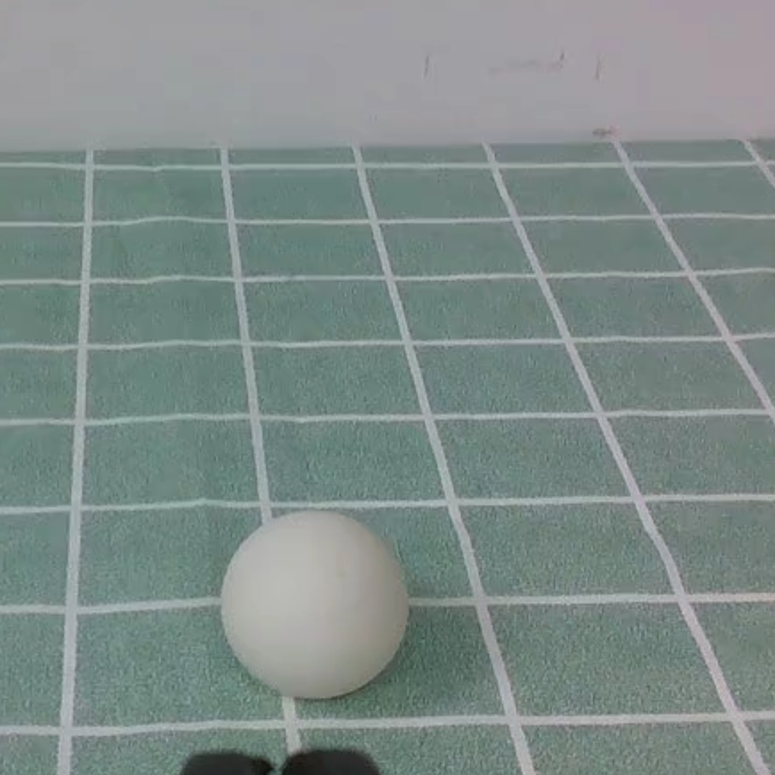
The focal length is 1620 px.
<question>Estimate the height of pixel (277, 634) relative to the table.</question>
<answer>Around 20 millimeters</answer>
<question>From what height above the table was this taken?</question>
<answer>Around 246 millimeters</answer>
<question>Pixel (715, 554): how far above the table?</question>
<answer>Around 0 millimeters</answer>
